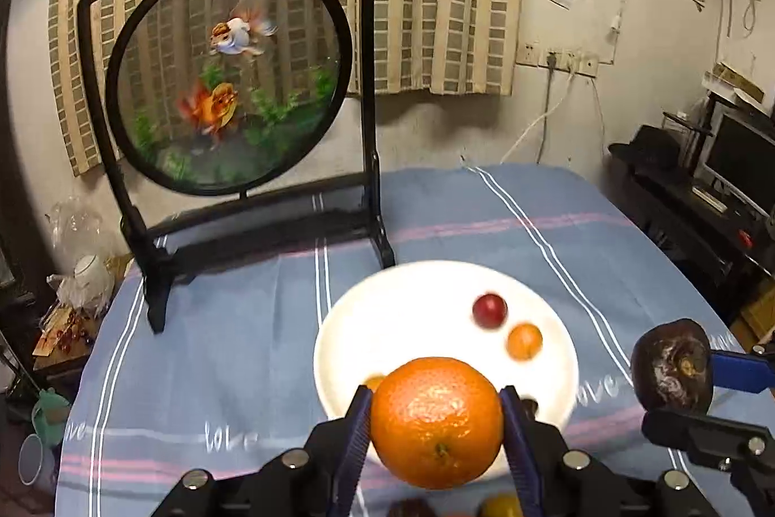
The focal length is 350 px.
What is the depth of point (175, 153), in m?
0.296
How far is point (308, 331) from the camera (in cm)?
37.1
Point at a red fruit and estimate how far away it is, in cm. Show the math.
Position in the image: (490, 312)
Opposite edges: (490, 293), (490, 330)
Apparent span = 330 - 293 = 37 px
Physical span ≈ 3.9 cm
Depth = focal length * physical span / apparent span = 350 * 3.9 / 37 = 36.9 cm
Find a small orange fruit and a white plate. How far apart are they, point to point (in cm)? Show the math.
Small orange fruit: at (524, 342), depth ≈ 33.7 cm
White plate: at (412, 296), depth ≈ 39.6 cm
Offset in the image plane ≈ 12.3 cm
Depth offset = 39.6 - 33.7 = 5.9 cm
Total distance = sqrt(offset in the image plane^2 + depth offset^2) = sqrt(12.3^2 + 5.9^2) = 13.6 cm
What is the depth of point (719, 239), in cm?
75.4
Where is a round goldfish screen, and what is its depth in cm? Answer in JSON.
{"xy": [231, 70], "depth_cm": 26.5}
